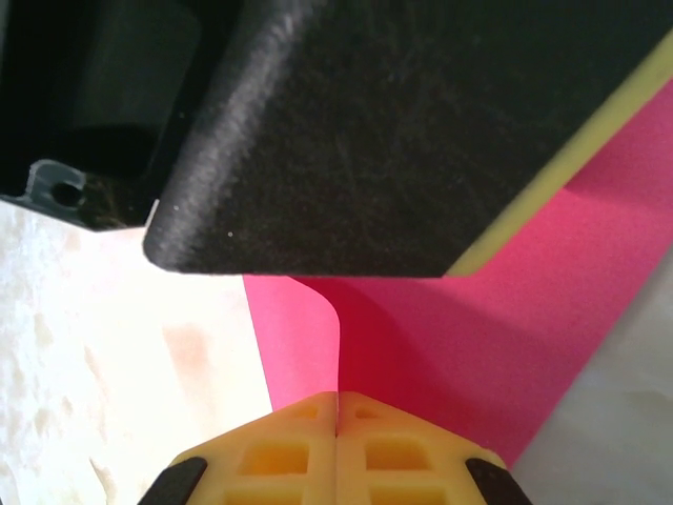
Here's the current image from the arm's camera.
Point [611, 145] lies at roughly 8 centimetres from the camera.
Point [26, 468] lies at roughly 21 centimetres from the camera.
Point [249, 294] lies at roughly 14 centimetres from the camera.
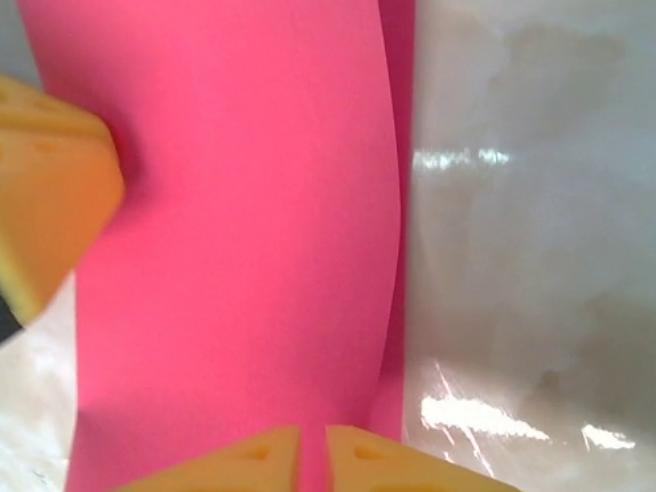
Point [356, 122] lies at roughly 11 centimetres from the camera.
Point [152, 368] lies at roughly 14 centimetres from the camera.
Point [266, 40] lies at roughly 11 centimetres from the camera.
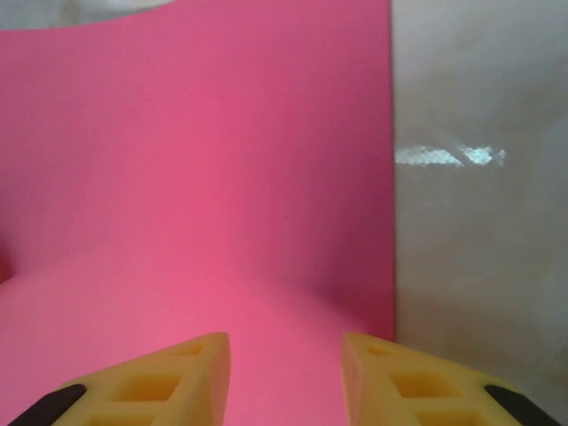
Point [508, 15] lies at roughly 7 centimetres from the camera.
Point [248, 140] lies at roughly 11 centimetres from the camera.
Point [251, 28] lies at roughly 11 centimetres from the camera.
